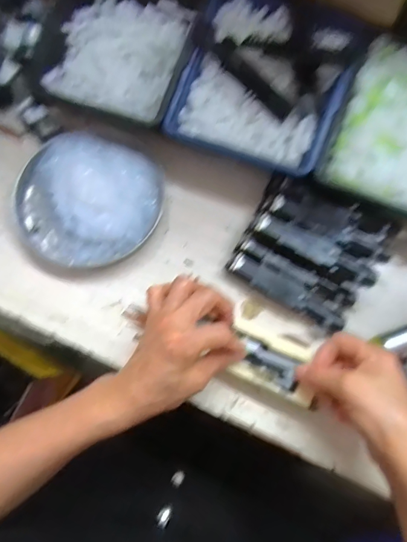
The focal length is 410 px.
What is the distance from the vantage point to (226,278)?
405 millimetres

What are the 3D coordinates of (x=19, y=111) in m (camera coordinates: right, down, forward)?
(-0.196, -0.171, 0.439)

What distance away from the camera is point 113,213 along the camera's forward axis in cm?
39.4

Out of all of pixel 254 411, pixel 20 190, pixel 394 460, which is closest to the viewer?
pixel 394 460

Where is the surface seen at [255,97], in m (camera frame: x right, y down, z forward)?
(0.049, -0.164, 0.389)

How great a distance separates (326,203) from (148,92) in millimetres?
217

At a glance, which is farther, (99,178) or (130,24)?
(130,24)

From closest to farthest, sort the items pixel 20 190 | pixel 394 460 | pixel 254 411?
pixel 394 460 → pixel 254 411 → pixel 20 190

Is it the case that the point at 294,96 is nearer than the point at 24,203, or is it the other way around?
the point at 294,96

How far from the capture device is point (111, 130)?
1.378 ft

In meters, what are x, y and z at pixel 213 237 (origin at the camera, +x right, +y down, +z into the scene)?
(0.010, -0.034, 0.418)

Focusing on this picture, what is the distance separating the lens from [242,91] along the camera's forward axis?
39.1 cm

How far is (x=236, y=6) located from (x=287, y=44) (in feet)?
0.22

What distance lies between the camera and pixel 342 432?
36.3cm

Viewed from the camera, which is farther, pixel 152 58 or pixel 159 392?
pixel 152 58

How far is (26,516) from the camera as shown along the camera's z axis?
0.29m

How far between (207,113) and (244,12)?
10.4 centimetres

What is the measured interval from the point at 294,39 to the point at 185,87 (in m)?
0.11

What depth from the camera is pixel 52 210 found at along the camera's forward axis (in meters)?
0.41

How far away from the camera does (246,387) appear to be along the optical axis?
1.225 feet

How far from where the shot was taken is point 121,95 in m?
0.42

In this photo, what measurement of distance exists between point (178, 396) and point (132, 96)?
304 millimetres

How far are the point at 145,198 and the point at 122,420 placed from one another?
0.688ft
